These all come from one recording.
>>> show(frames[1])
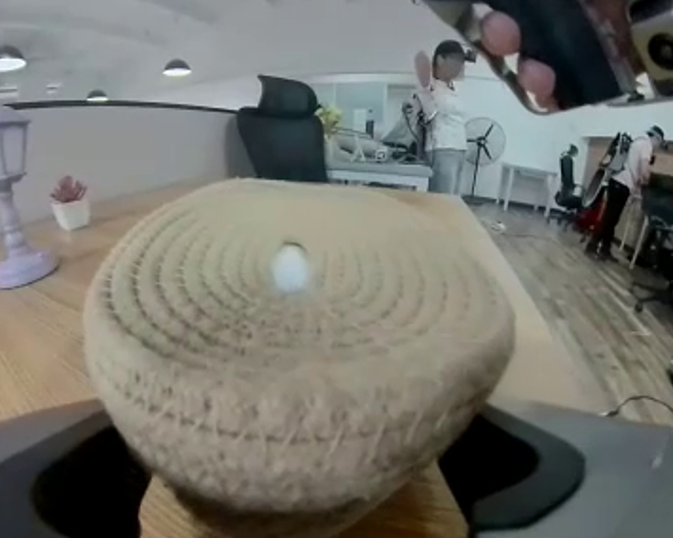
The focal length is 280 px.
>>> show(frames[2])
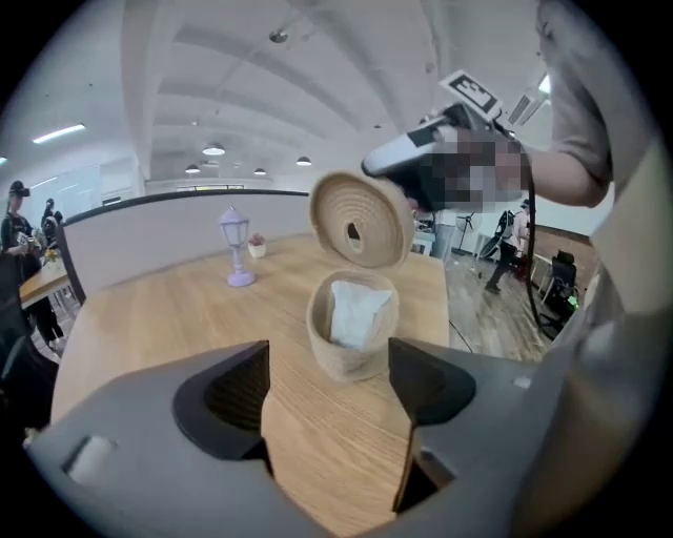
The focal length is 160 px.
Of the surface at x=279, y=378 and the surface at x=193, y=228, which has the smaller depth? the surface at x=279, y=378
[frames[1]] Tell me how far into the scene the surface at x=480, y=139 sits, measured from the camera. ~4.32 m
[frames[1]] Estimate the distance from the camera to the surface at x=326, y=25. ~4.40 m
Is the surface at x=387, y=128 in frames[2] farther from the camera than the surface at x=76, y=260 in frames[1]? yes
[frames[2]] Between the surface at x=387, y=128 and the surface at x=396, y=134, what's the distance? ~0.37 m
